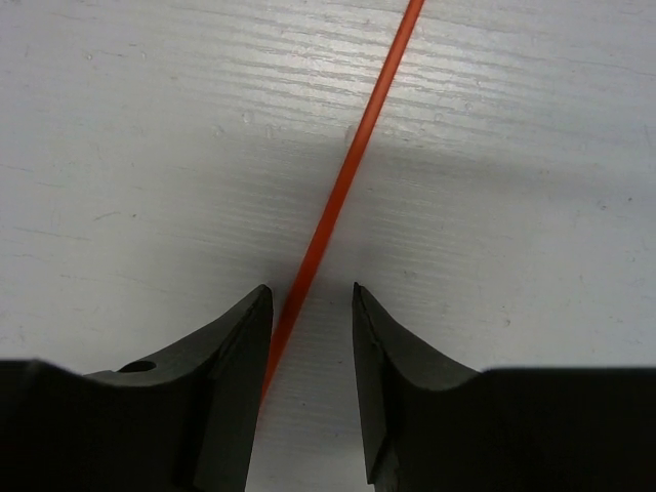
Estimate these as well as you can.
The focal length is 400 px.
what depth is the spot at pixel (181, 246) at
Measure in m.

0.147 metres

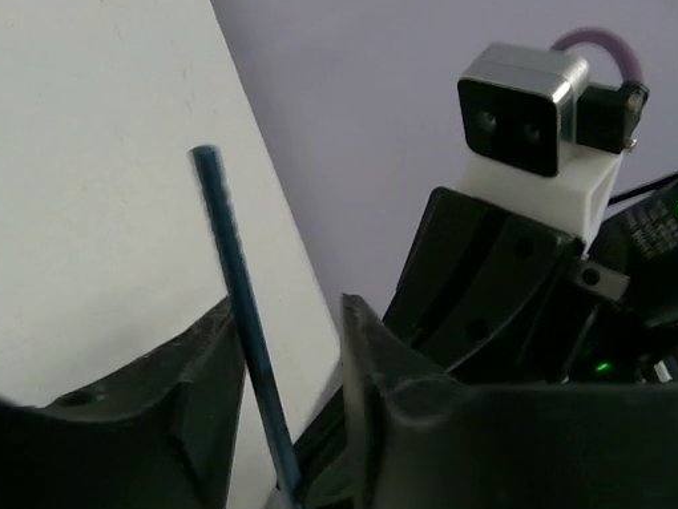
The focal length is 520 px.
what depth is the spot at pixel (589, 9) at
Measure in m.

0.668 metres

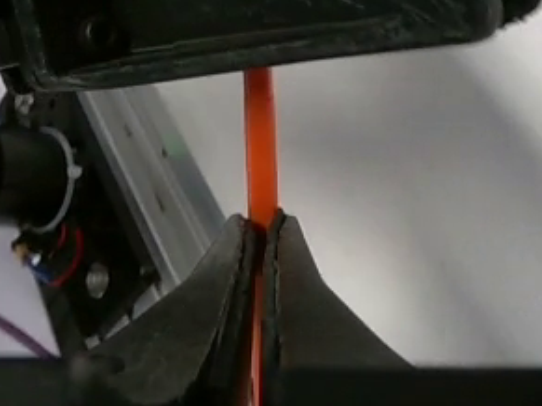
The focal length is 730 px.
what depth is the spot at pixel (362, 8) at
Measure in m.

0.103 metres

